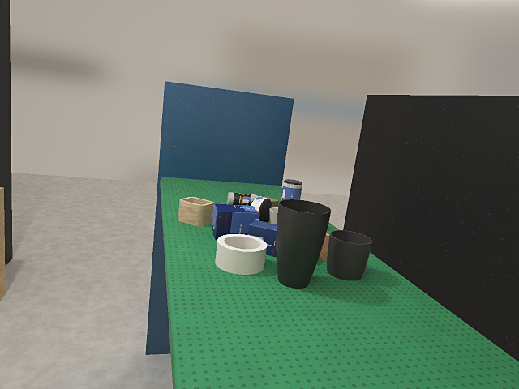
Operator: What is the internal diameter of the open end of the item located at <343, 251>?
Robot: approximately 8.2 cm
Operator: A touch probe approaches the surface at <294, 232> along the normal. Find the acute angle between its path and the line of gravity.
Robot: approximately 86°
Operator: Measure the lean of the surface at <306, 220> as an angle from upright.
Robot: approximately 2°
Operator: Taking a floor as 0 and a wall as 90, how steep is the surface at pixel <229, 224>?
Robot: approximately 90°
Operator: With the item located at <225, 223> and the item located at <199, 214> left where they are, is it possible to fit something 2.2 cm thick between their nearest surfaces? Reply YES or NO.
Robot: YES
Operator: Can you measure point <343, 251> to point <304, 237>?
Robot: approximately 13.2 cm
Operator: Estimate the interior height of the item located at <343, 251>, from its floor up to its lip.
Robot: approximately 7.6 cm
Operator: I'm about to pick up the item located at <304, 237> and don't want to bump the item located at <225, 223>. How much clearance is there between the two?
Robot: approximately 17.9 cm
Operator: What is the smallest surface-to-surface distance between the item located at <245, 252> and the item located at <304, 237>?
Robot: approximately 3.0 cm
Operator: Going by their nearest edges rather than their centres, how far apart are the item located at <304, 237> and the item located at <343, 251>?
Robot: approximately 4.8 cm
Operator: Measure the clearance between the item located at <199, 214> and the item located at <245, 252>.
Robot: approximately 19.7 cm
